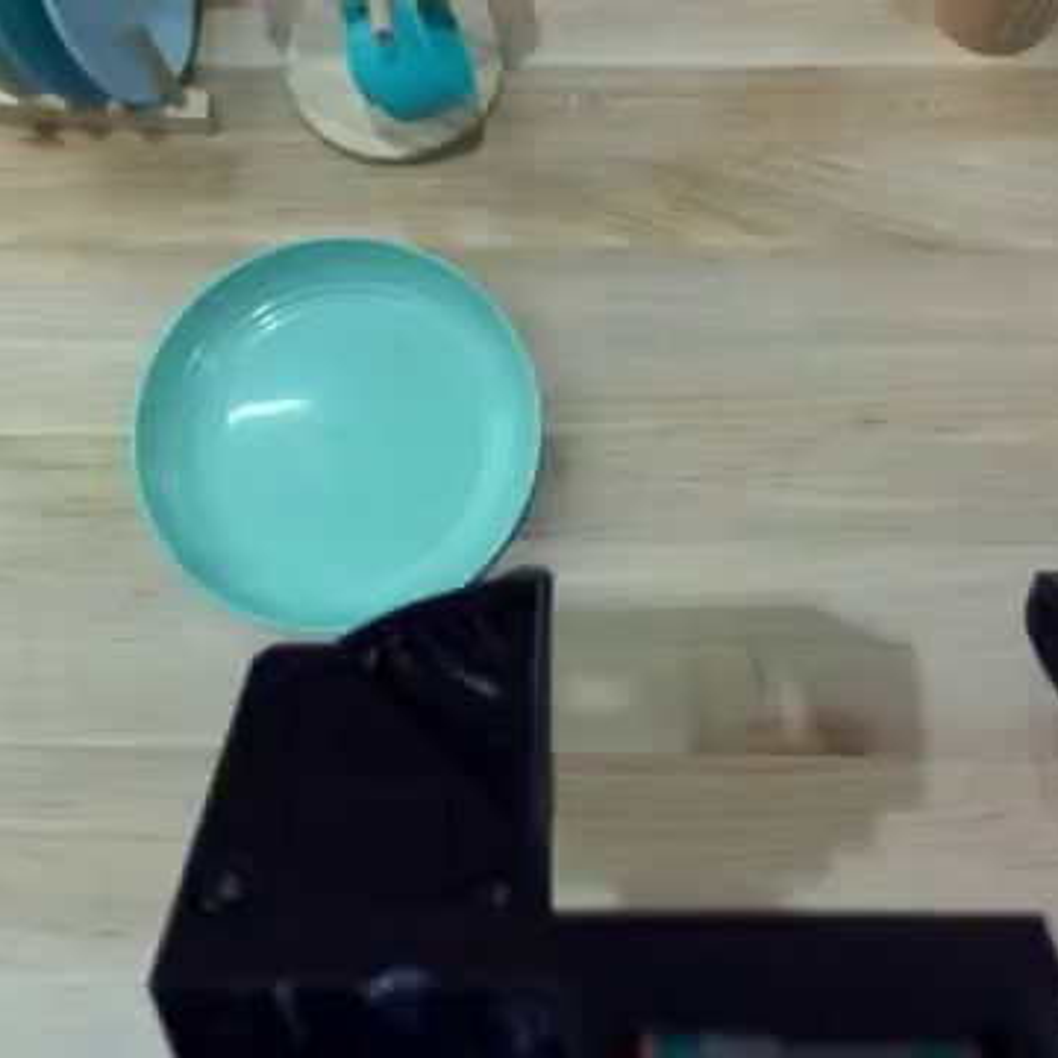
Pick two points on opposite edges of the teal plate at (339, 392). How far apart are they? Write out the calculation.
Actual size: about 17.7 cm
Edges: (141, 501), (527, 358)
Size in the image = sqrt((527 - 141)^2 + (501 - 358)^2) = 412 px
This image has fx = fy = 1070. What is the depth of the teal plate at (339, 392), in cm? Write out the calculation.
Depth = focal length * actual size / size in the image = 1070 * 17.7 / 412 = 46.0 cm
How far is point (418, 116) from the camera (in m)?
0.457
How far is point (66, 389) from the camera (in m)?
0.492
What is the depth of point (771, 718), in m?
0.457
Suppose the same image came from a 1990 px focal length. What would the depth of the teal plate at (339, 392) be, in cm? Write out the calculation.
Depth = focal length * actual size / size in the image = 1990 * 17.7 / 412 = 85.5 cm
